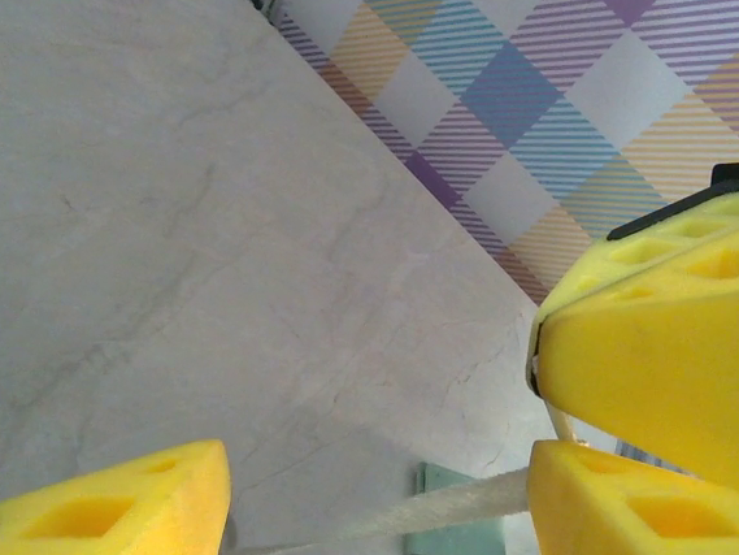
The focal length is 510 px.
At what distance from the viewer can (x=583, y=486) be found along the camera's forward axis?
73 millimetres

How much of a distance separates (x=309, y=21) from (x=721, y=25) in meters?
0.477

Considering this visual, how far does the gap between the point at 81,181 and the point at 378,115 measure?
1.385ft

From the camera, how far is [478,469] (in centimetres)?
40.7

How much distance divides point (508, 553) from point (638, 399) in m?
0.361

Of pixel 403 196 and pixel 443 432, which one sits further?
pixel 403 196

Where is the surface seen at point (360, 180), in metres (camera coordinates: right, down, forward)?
(-0.009, -0.104, 0.544)

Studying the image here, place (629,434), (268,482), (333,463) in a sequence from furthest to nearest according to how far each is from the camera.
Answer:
(333,463) → (268,482) → (629,434)

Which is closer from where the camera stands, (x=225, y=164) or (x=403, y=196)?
(x=225, y=164)

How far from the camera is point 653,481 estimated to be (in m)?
0.074

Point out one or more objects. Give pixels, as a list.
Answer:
- lace (396,514)

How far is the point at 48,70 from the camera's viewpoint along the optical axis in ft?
1.302

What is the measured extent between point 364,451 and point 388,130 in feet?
1.512

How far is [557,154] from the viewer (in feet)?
1.927

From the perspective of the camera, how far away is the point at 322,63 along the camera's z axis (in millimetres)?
700

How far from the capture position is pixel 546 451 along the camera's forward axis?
87 mm

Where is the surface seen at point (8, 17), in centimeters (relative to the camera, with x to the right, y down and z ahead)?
(-28.7, -20.7, 40.5)

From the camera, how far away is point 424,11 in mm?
603
